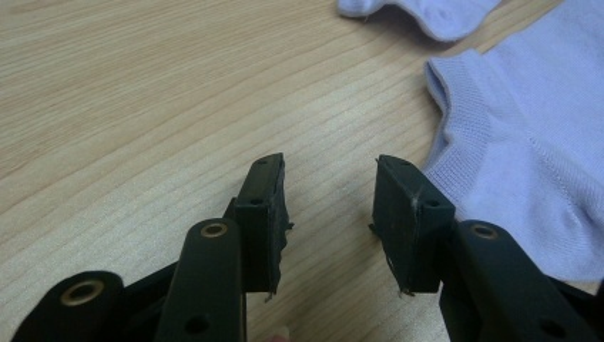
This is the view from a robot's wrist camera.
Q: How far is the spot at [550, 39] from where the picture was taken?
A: 15.5 cm.
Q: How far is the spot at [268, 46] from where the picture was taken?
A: 14.9 cm.
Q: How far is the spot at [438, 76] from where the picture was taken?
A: 13.1 cm.
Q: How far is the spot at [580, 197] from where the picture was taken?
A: 11.3 cm.
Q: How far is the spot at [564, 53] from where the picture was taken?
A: 15.0 cm.
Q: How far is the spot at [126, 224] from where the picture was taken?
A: 10.7 cm.
